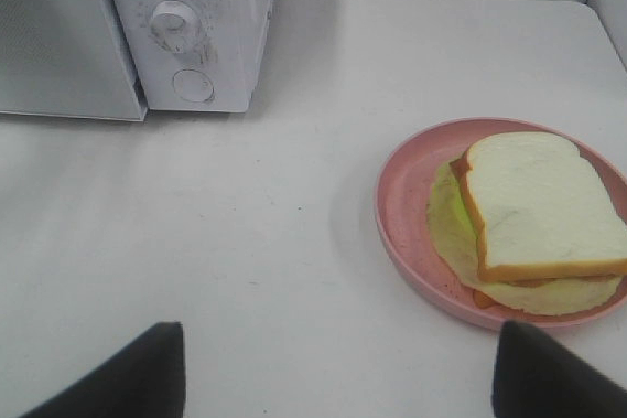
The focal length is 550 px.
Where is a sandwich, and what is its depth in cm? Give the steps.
Position in the image: (526, 225)
Edge pixels: (477, 142), (573, 311)
Size in pixels = sqrt((573 - 477)^2 + (311 - 142)^2) = 194 px
True size: about 14.7 cm
Distance = focal length * true size / size in pixels = 550 * 14.7 / 194 = 41.7 cm
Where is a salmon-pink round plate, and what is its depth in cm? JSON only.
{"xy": [406, 178], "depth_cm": 47.1}
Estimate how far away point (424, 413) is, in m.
0.356
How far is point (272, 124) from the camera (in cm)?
53.2
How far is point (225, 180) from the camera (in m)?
0.483
